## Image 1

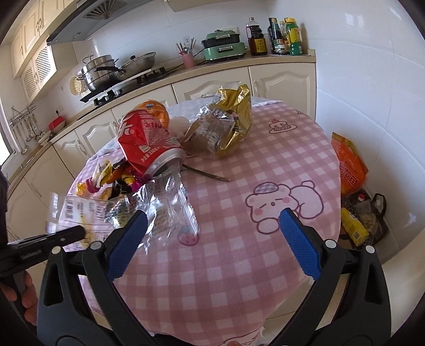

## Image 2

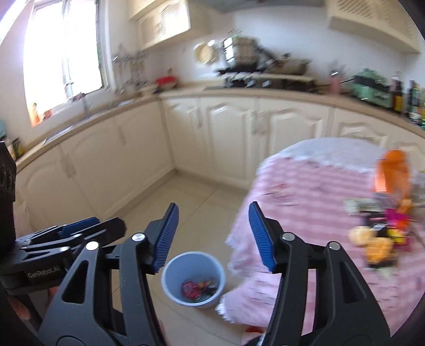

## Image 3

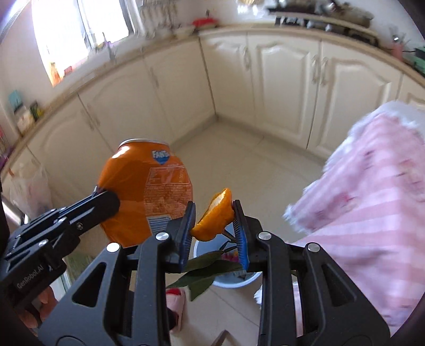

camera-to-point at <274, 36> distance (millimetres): 583
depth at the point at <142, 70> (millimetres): 783
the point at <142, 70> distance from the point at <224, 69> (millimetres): 539
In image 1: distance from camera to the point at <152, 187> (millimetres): 173
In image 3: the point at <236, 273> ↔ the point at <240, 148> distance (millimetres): 822
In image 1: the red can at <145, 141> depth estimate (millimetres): 189
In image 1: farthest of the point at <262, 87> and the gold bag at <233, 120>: point at <262, 87>
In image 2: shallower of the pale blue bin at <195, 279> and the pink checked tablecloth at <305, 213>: pink checked tablecloth
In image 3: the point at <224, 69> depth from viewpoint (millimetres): 972
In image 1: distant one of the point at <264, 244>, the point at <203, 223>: point at <203, 223>
